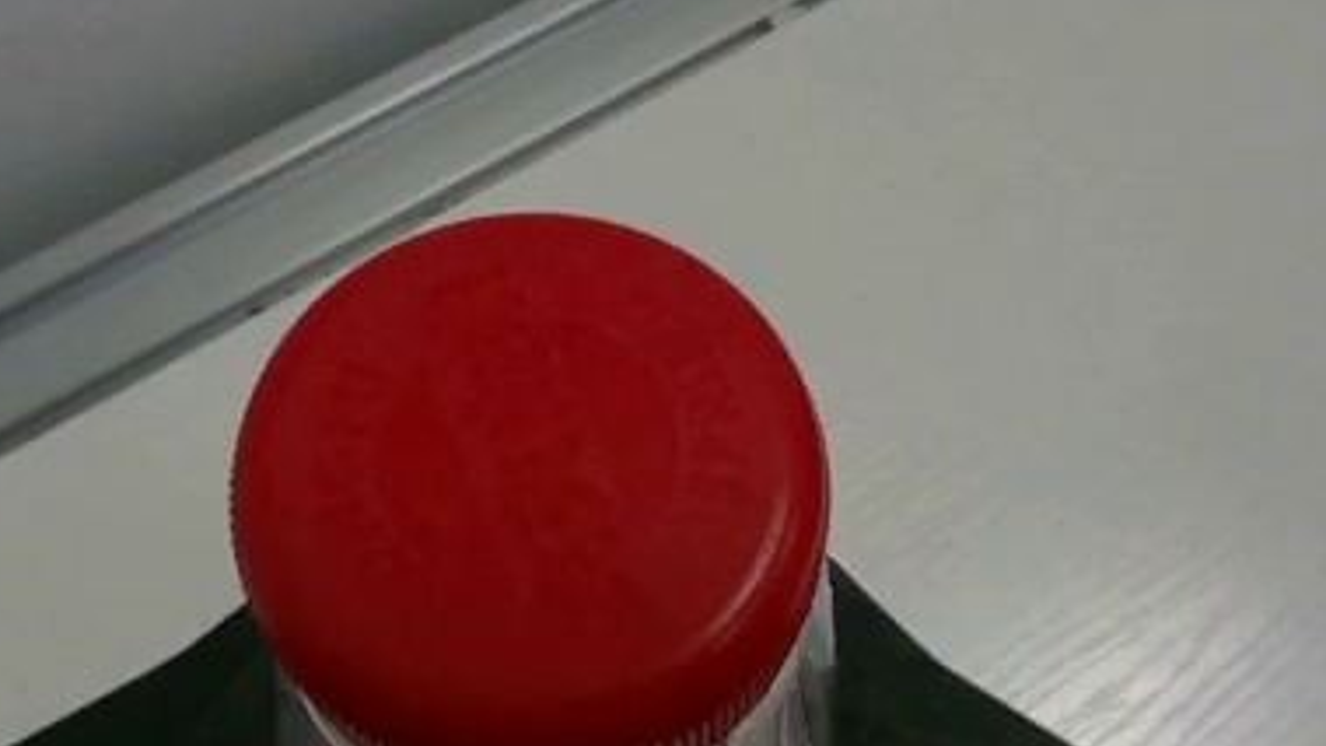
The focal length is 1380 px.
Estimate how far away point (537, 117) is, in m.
0.352
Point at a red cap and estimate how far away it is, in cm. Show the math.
Location: (533, 492)
Opposite edges: (232, 509), (827, 509)
Apparent span = 827 - 232 = 595 px
Real span ~ 3.7 cm
Depth = focal length * real span / apparent span = 1380 * 3.7 / 595 = 8.6 cm
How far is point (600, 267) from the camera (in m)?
0.092
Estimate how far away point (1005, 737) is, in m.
0.092
